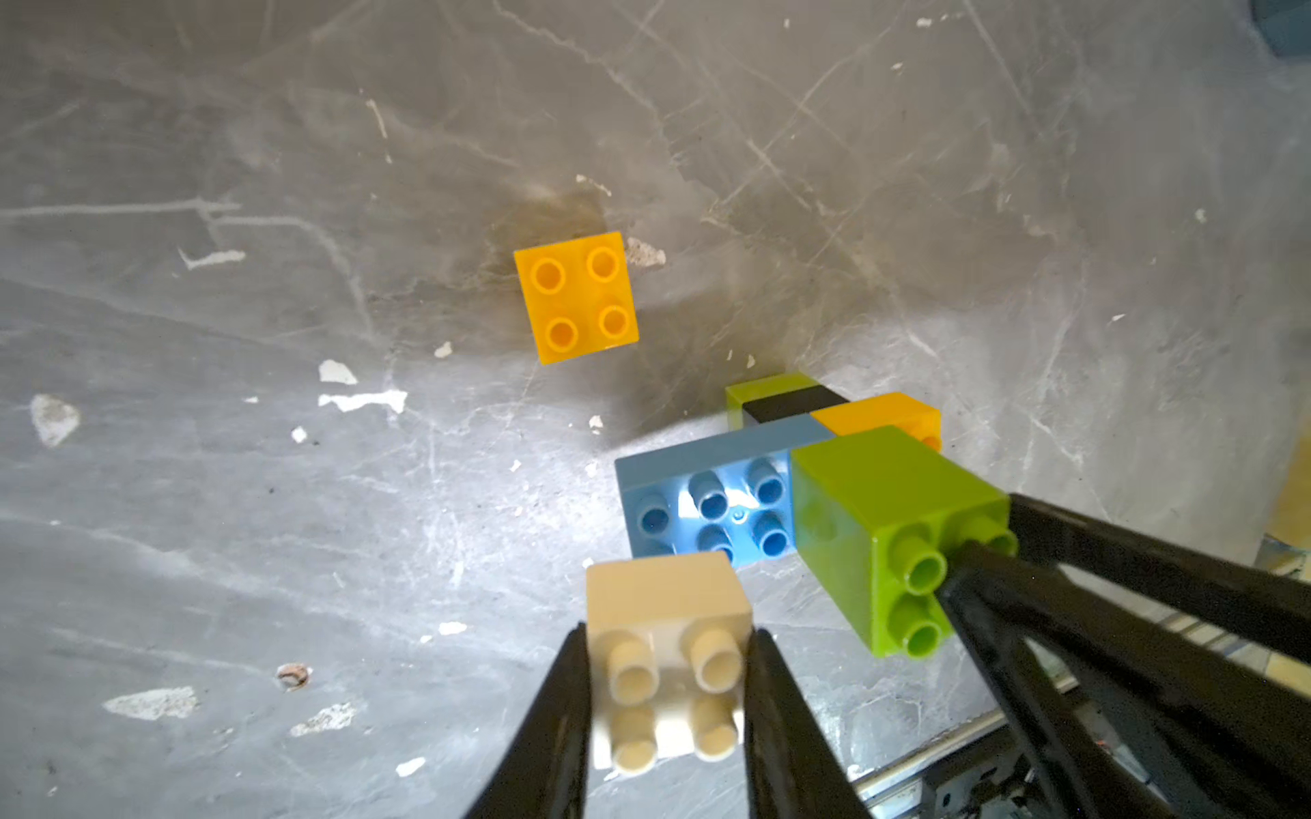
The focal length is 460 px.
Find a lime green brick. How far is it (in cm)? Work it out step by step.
Position in the image: (890, 507)
Edges: (829, 594), (941, 456)
Apparent size = √((941 - 829)² + (594 - 456)²) = 178 px
Physical size ≈ 4.2 cm
Distance = focal length × physical size / apparent size = 460 × 4.2 / 178 = 10.9 cm
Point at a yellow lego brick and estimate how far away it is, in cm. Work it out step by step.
Position in the image: (571, 274)
Edges: (527, 308), (630, 288)
Apparent size = √((630 - 527)² + (308 - 288)²) = 105 px
Physical size ≈ 3.1 cm
Distance = focal length × physical size / apparent size = 460 × 3.1 / 105 = 13.6 cm
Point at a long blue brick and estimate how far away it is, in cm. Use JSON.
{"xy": [707, 493], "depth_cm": 12.2}
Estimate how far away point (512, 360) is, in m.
0.153
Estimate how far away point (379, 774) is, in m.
0.177
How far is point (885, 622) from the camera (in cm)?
10.1
